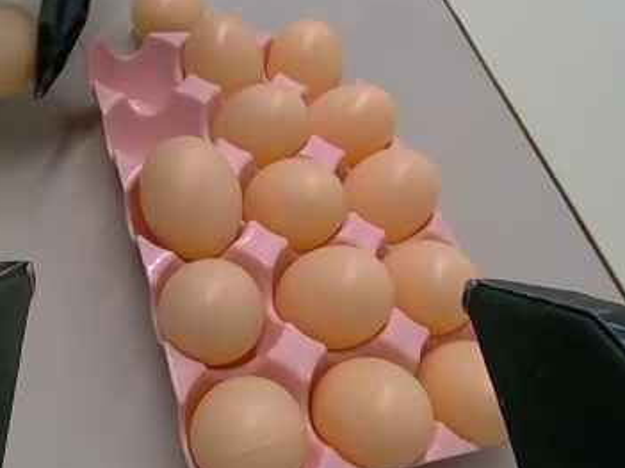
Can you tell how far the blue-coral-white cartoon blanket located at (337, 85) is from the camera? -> Can't see any blue-coral-white cartoon blanket.
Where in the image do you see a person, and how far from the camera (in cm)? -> Can't see any person.
